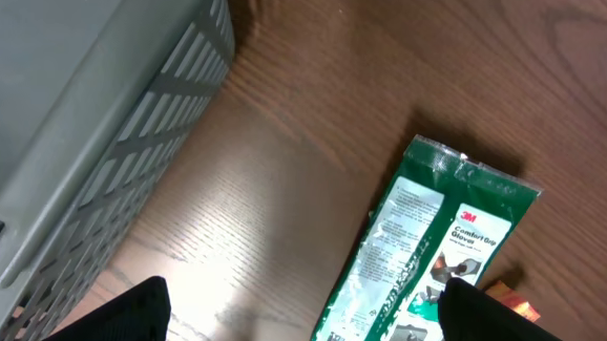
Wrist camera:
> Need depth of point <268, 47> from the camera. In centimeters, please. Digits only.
35.6
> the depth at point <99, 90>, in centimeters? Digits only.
13.7
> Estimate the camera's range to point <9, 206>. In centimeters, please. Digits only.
14.0
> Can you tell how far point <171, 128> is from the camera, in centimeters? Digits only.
25.5
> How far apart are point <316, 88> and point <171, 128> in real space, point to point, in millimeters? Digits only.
165
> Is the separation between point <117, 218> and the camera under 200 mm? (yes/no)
No.
